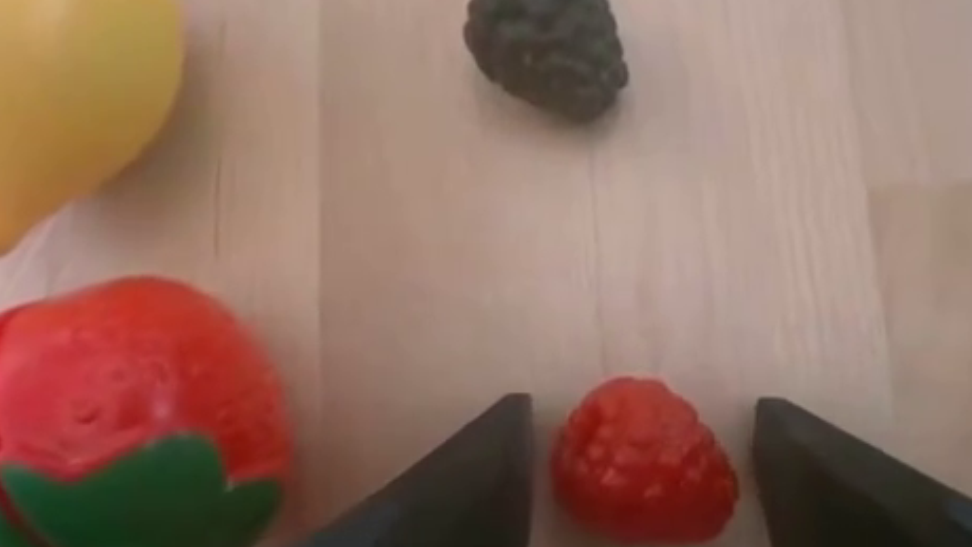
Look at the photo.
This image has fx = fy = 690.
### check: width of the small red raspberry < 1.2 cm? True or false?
false

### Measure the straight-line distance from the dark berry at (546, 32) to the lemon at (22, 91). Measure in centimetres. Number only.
7.0

